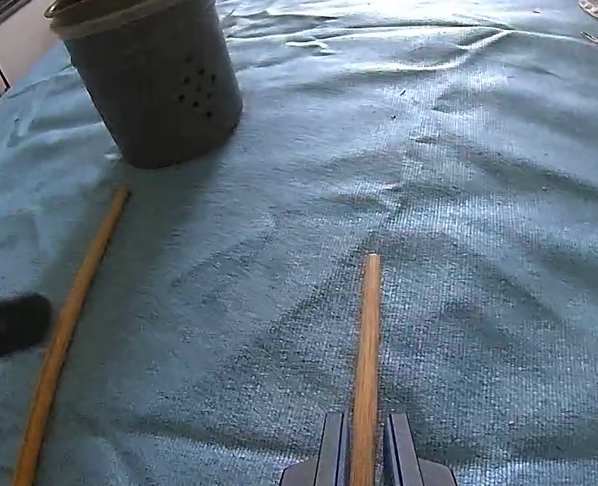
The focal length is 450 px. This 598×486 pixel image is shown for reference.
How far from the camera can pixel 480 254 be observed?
15.4 cm

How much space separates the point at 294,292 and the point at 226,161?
9.2 centimetres

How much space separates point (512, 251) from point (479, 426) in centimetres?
6.8

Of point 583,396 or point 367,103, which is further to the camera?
point 367,103

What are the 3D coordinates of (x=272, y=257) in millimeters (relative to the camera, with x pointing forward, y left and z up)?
(173, 10, -6)

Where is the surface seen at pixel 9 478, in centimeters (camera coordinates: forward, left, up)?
(13.4, 12.1, -8.6)

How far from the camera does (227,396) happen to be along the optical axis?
13.9 centimetres

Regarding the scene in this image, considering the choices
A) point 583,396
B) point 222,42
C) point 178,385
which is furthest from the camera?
point 222,42

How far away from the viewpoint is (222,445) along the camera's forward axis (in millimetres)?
129

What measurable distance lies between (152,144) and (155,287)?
0.081 m

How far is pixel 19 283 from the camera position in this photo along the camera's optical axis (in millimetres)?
202

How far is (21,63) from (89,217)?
1163mm

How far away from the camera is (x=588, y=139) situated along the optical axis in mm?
184

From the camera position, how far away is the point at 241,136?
0.233m

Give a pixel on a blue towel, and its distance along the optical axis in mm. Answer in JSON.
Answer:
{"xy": [513, 244], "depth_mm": 154}

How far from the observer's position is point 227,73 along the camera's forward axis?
8.69 inches

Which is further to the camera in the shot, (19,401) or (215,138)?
(215,138)

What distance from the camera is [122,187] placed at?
0.228 meters
